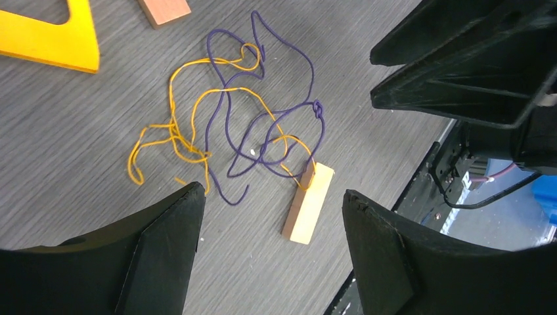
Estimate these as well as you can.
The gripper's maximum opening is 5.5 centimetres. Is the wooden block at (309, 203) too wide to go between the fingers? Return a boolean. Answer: false
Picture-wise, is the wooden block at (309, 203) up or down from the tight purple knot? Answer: down
